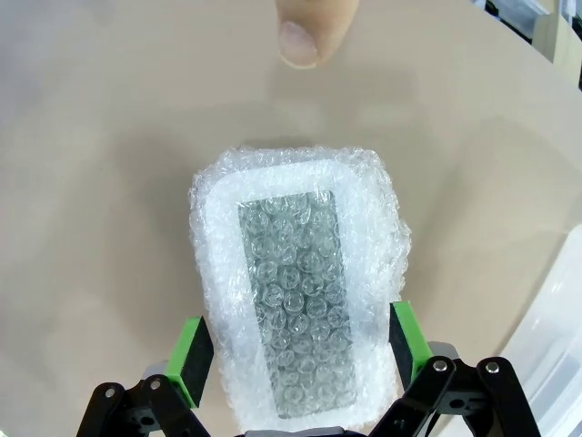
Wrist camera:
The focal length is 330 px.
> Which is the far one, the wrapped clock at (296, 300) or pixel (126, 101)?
Pixel (126, 101)
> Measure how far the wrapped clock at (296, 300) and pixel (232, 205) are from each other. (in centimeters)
4.7 cm
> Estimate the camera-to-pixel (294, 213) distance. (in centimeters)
12.9 cm
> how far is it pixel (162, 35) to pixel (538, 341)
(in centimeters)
32.4 cm
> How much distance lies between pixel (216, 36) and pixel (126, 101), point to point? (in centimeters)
6.2 cm
